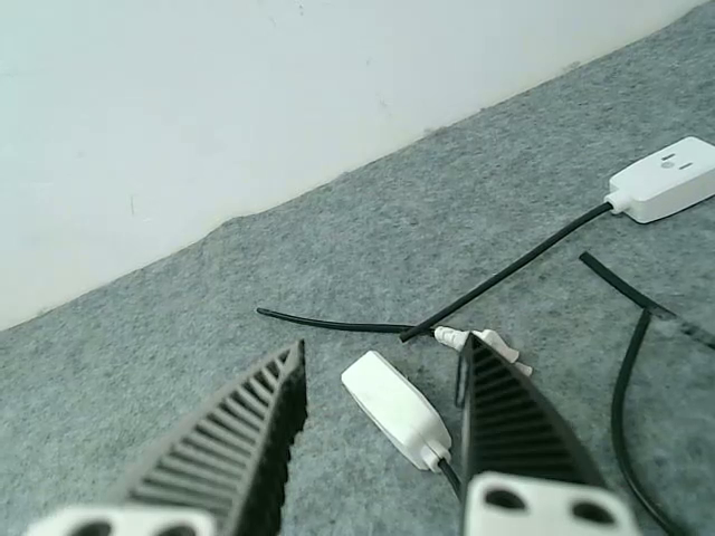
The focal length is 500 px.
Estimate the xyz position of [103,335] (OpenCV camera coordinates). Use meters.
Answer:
(-0.195, 0.051, 0.392)

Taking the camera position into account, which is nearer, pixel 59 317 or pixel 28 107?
pixel 28 107

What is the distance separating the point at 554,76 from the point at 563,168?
0.128 meters

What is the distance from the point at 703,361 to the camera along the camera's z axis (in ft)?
0.656

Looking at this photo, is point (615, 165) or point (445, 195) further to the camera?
point (445, 195)

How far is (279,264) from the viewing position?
0.369m

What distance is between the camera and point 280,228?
0.406 metres

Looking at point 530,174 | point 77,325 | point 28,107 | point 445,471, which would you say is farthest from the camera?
point 77,325

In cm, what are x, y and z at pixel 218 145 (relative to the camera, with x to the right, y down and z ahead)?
(-10.8, -9.8, 40.0)

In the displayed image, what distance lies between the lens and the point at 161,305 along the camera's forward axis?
39.1 centimetres

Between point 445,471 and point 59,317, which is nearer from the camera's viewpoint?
point 445,471

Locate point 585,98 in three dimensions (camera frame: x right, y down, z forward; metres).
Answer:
(0.167, -0.123, 0.367)

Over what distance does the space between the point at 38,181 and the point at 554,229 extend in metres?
0.380

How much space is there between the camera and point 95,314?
0.422m

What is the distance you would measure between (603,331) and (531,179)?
0.130m

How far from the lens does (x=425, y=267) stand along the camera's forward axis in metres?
0.305

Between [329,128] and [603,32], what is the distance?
228mm

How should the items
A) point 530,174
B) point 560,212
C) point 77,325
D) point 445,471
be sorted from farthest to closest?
point 77,325 > point 530,174 > point 560,212 > point 445,471

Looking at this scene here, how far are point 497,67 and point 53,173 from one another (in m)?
0.358

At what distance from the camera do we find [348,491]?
0.720 ft

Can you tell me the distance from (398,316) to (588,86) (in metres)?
0.239

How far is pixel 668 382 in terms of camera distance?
20.0cm

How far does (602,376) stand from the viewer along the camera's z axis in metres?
0.212
